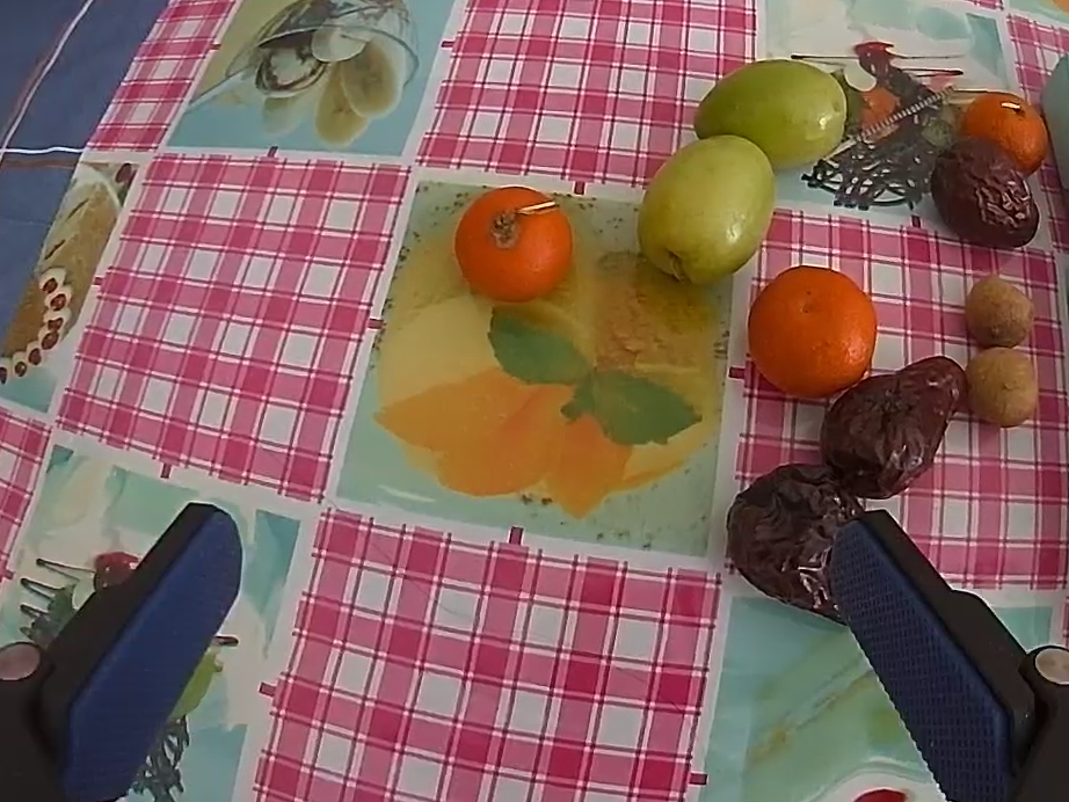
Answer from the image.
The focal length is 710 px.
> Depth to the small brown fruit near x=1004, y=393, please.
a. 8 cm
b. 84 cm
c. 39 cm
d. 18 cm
d. 18 cm
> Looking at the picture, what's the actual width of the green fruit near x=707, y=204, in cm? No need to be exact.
4 cm
